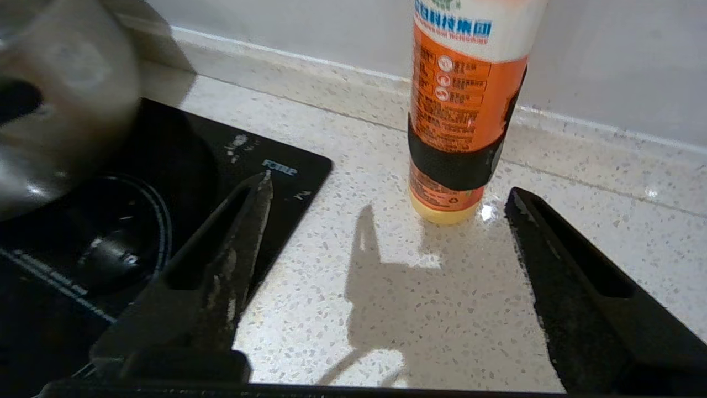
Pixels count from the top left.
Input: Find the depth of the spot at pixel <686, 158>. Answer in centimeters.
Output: Approx. 23.1 centimeters.
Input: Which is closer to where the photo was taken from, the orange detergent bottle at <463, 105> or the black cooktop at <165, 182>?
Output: The orange detergent bottle.
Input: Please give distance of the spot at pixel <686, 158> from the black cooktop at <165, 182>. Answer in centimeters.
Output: Approx. 38.4 centimeters.
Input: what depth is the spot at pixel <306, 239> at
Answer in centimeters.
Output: Approx. 27.0 centimeters.
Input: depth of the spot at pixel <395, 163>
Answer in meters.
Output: Approx. 0.301 meters.
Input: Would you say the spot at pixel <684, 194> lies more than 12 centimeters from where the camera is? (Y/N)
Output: Y.
